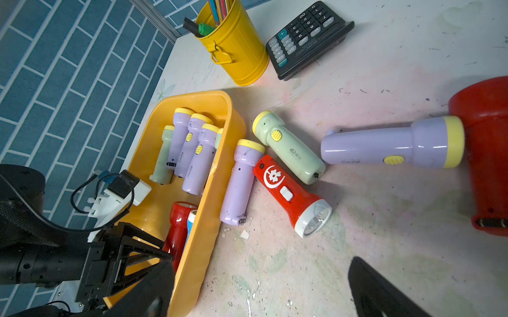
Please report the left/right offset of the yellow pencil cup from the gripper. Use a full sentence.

The side offset from the fingertips to the yellow pencil cup works out to 4.1 cm to the left.

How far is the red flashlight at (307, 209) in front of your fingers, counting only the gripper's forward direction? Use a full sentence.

The axial distance from the jaws to the red flashlight at (307, 209) is 9.1 cm.

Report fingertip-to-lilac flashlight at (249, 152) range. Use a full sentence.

The lilac flashlight at (249, 152) is located 18.6 cm from the end effector's fingertips.

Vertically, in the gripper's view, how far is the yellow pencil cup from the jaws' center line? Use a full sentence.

The end-effector-frame vertical offset from the gripper line to the yellow pencil cup comes out to 12.3 cm up.

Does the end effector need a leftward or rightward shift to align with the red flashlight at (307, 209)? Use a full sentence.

To bring the tool in line with the red flashlight at (307, 209), nudge it right.

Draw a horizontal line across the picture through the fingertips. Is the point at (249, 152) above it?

Yes.

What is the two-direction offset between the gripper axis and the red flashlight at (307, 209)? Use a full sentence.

The alignment correction needed for the red flashlight at (307, 209) in the end effector's frame is 5.5 cm to the right and 4.0 cm down.

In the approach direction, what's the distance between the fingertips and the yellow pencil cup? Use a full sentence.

Only counting the approach direction, the yellow pencil cup is forward of the fingertip plane by 29.1 cm.

